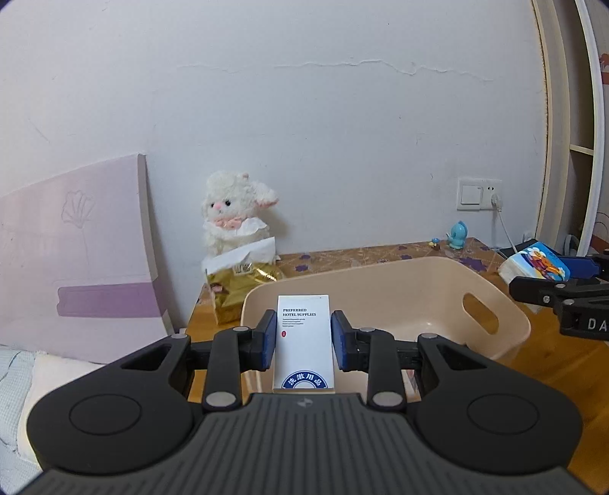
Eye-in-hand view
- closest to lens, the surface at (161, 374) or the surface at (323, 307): the surface at (161, 374)
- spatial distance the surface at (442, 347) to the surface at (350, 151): 59 centimeters
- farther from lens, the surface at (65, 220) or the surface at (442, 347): the surface at (65, 220)
